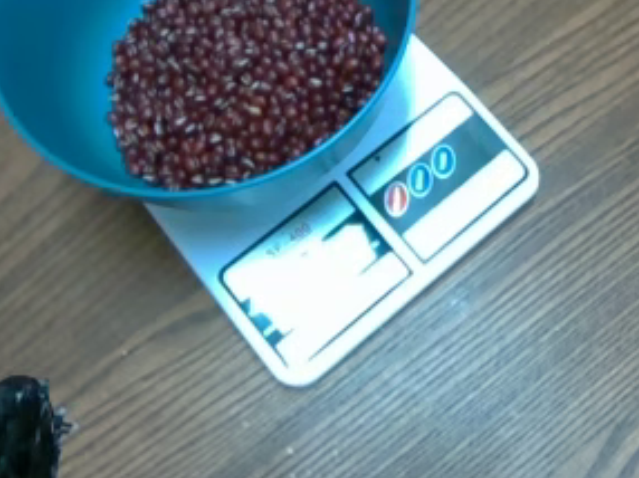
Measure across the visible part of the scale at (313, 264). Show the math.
Physical size ≈ 15.1 cm
Edge pixels: (220, 302), (483, 105)
Apparent size = √((483 - 220)² + (302 - 105)²) = 329 px
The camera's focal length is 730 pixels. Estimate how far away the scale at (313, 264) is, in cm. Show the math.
Distance from the camera = focal length · physical size / apparent size = 730 · 15.1 / 329 = 33.5 cm
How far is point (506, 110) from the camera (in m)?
0.373
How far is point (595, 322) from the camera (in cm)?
32.9
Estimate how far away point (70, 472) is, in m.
0.308
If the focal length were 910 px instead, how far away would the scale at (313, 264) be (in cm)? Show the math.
Distance from the camera = focal length · physical size / apparent size = 910 · 15.1 / 329 = 41.8 cm
